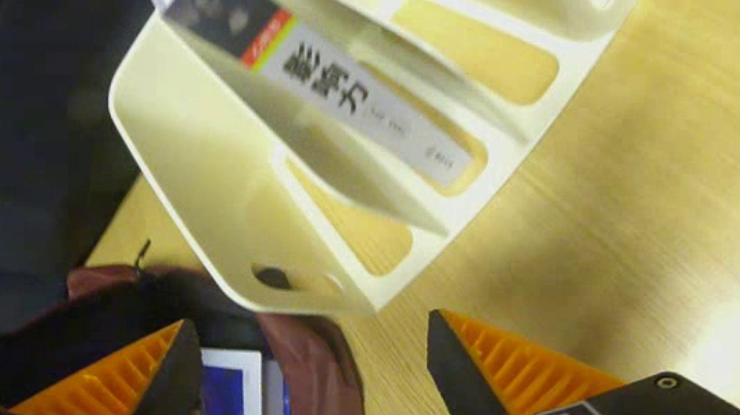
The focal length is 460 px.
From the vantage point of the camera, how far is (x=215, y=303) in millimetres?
335

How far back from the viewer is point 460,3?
324 millimetres

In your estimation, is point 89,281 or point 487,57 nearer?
point 487,57

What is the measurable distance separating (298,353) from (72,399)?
22.8 cm

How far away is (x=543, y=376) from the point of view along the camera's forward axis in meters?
0.105

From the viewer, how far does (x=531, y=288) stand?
0.865ft

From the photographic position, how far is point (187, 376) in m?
0.128

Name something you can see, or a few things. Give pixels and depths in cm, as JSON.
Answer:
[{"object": "bag", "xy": [326, 407], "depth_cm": 28.3}, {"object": "bookshelf", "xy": [234, 186], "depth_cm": 36.2}]

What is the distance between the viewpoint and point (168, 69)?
12.03 inches

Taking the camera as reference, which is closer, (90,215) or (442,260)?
(442,260)

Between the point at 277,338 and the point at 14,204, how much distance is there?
0.455 meters

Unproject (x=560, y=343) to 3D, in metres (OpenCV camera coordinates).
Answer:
(0.119, 0.097, 0.244)

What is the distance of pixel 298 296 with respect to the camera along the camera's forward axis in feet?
0.902

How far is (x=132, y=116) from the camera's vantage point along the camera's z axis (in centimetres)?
29.8

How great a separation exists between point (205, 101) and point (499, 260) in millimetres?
270

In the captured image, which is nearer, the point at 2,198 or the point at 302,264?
the point at 302,264

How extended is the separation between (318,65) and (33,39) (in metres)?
0.407

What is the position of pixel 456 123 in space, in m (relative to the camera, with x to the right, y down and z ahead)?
(0.064, -0.067, 0.314)
